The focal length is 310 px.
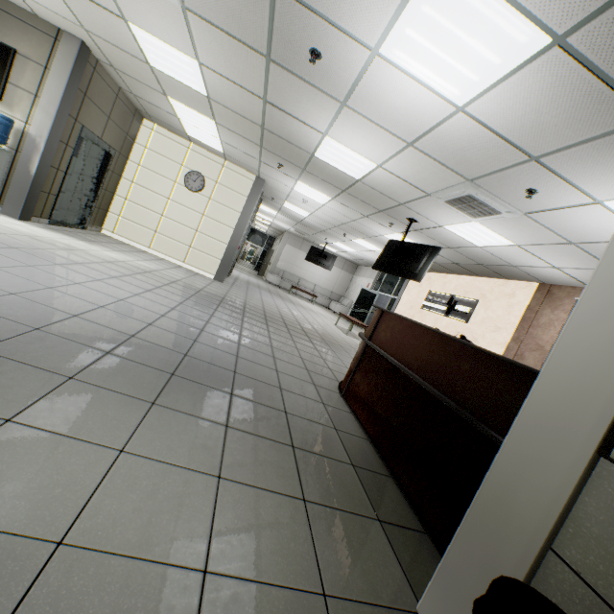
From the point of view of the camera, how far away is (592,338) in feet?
3.78

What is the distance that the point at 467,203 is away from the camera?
15.7 feet

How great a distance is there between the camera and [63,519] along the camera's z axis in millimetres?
1102

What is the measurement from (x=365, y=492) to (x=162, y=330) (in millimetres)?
2529

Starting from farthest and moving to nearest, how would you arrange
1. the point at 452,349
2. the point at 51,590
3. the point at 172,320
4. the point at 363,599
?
the point at 172,320 > the point at 452,349 > the point at 363,599 > the point at 51,590

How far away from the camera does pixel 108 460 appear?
1.42 metres

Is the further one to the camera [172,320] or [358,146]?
[358,146]

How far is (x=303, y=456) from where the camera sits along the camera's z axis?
216cm

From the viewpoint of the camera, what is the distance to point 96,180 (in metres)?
7.49

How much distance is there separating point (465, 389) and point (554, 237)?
4.15m

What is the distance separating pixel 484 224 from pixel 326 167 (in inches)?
121

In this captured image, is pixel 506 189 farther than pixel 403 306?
No

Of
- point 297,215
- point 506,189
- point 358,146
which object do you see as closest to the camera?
point 506,189

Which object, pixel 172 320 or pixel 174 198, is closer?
pixel 172 320

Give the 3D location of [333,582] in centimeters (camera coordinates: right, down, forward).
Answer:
(11, 119, 132)

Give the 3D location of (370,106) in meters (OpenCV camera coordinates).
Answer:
(0.75, -2.35, 3.59)

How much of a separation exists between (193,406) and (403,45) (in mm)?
3381

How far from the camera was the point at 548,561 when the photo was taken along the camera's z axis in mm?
1039

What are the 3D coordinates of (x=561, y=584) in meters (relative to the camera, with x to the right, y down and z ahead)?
(0.82, 0.89, 0.99)

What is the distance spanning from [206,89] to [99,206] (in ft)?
15.7

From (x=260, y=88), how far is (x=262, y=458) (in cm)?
464

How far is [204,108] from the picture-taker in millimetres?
5820

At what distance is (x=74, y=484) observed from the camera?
1.24 meters
